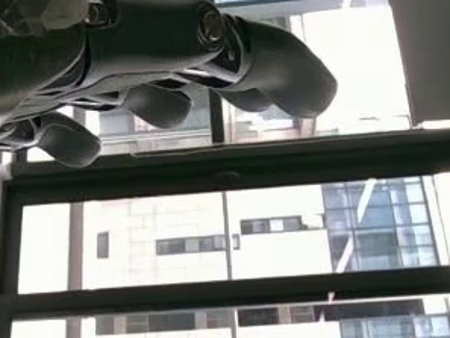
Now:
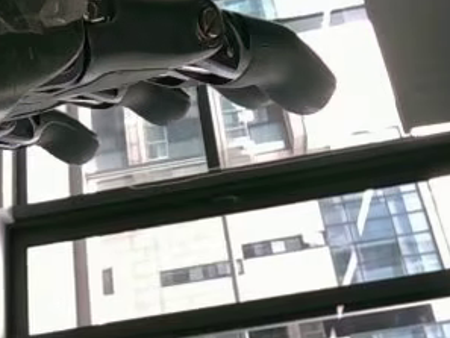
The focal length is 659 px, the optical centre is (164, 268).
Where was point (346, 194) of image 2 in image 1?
[349, 181]
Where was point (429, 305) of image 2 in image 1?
[420, 299]
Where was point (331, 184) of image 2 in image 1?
[334, 169]
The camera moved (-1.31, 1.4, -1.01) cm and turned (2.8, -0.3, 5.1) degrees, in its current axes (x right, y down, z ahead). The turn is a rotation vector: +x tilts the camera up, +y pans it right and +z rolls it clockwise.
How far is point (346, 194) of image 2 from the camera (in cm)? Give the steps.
In image 1: (349, 181)
Lens distortion: small
Without the rotation = (349, 181) rotated by (-2.8, 0.3, -5.1) degrees = (345, 197)
Parallax in y = 197 − 194 = 3 px, too small to triangulate
Depth by eye ≈ 284.8 cm
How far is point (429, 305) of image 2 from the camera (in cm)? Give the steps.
In image 1: (420, 299)
Lens distortion: small
Without the rotation = (420, 299) rotated by (-2.8, 0.3, -5.1) degrees = (428, 308)
Parallax in y = 308 − 305 = 3 px, too small to triangulate
Depth by eye ≈ 254.2 cm
